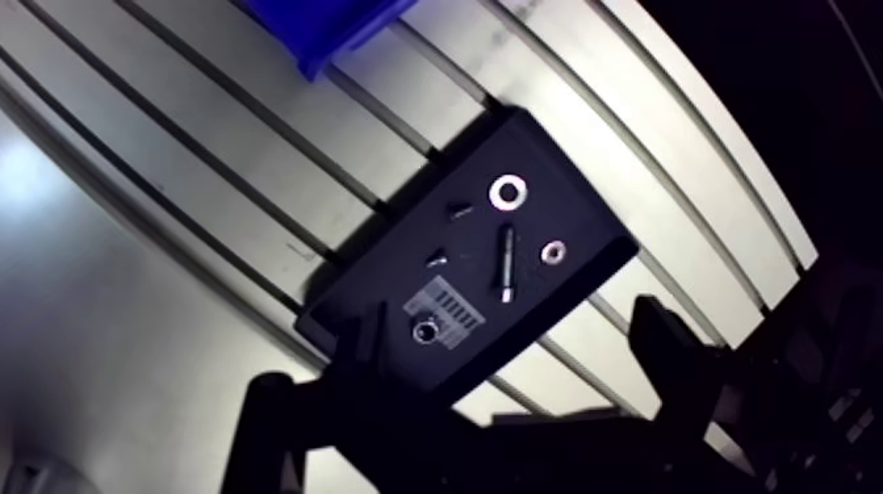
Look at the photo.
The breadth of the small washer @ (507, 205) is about 2.5 cm.
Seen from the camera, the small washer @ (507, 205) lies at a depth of 32.8 cm.
